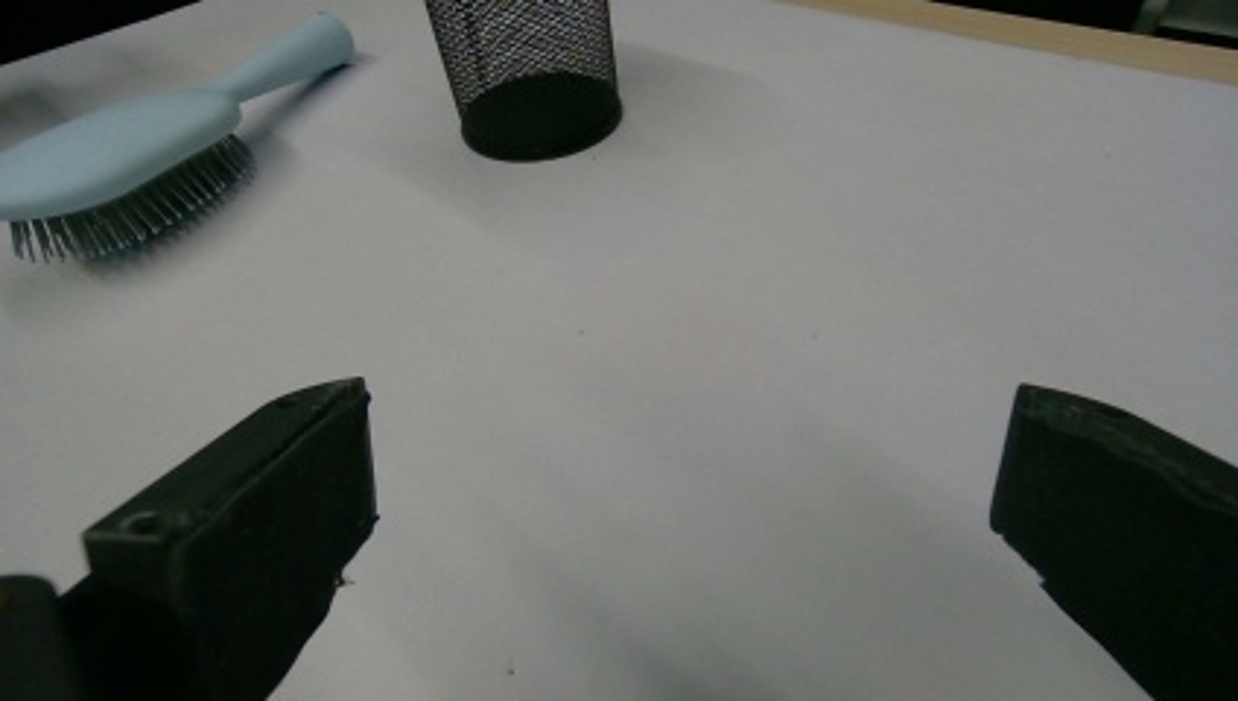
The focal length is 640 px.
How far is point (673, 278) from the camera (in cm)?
23.3
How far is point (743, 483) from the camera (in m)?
0.175
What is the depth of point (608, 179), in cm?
28.1
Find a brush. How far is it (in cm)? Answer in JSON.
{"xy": [118, 176], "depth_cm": 26.2}
